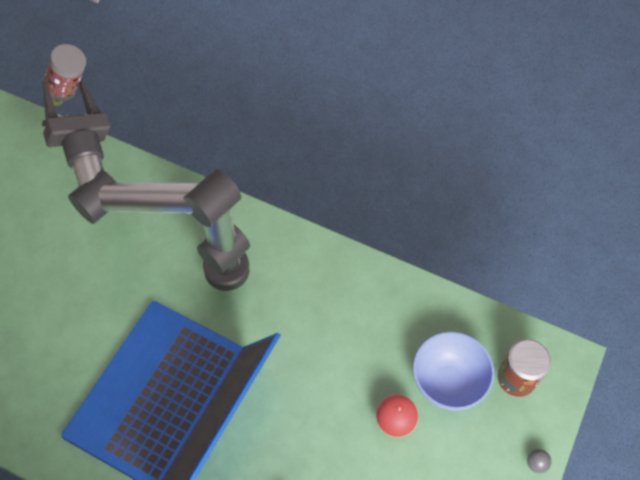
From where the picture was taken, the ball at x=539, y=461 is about 1.60 m away.
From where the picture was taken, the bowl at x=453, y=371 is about 1.71 m away.
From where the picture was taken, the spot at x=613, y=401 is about 2.43 m away.
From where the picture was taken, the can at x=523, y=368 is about 1.61 m away.
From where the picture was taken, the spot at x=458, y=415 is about 1.68 m away.
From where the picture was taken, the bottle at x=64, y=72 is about 1.64 m away.
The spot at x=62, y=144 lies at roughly 1.65 m from the camera.
